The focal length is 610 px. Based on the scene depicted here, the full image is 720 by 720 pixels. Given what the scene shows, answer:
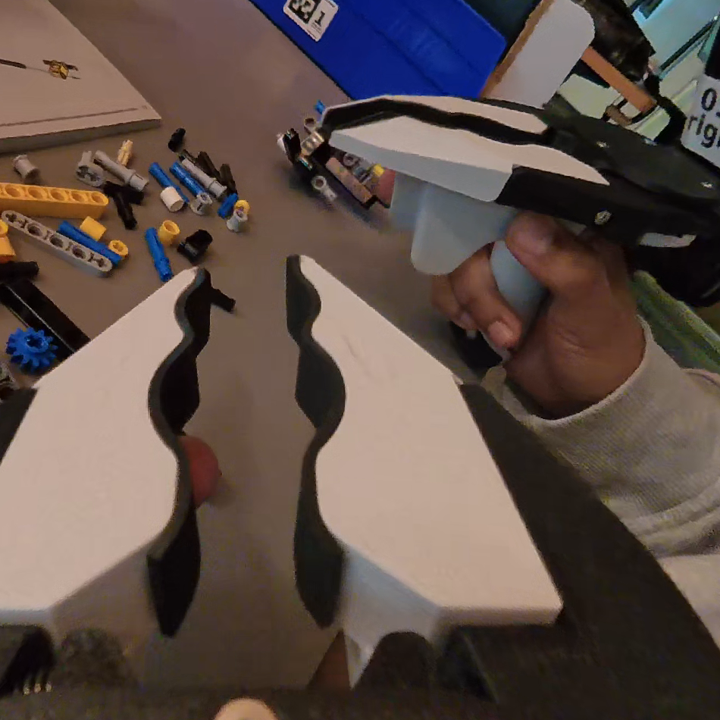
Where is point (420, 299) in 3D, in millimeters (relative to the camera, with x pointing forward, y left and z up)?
(348, -30, 35)

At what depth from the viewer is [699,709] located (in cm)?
6.4

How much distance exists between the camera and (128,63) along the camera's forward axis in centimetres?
29.5

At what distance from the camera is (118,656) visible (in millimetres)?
58

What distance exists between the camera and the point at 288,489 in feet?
0.67

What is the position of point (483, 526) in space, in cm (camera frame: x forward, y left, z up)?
(7.8, -1.4, -1.9)

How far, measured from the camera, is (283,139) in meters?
0.29

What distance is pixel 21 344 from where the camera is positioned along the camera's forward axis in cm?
15.7

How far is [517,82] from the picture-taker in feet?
1.58

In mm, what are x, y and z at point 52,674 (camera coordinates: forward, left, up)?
(61, 32, -32)

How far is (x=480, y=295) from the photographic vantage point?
294 millimetres

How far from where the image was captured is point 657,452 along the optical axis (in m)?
0.31

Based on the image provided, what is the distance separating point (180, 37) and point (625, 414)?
323mm
